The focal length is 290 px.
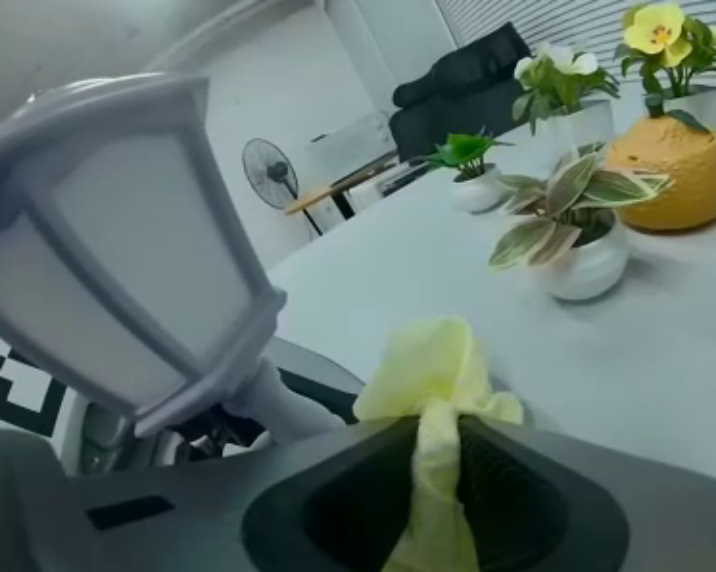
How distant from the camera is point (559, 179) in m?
0.116

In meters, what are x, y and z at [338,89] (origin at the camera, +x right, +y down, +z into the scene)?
(-0.320, -2.224, 2.980)

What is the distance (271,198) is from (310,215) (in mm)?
473

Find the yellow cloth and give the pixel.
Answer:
[430, 359]

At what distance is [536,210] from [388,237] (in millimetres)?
293

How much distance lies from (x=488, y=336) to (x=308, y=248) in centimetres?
52.5

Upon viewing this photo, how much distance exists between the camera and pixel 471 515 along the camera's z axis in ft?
0.291

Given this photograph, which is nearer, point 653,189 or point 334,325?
point 653,189

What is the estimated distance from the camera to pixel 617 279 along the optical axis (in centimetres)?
11.8

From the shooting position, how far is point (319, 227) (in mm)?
3417

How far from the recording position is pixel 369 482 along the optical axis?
0.255ft

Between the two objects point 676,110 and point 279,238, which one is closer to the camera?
point 676,110

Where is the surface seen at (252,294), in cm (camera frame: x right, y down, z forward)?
(-2.6, 0.2, 7.2)

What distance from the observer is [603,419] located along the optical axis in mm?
88

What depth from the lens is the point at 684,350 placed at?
0.078m

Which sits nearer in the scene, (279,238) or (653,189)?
(653,189)

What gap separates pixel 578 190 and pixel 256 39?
394.8 cm

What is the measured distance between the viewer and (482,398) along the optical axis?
0.336ft
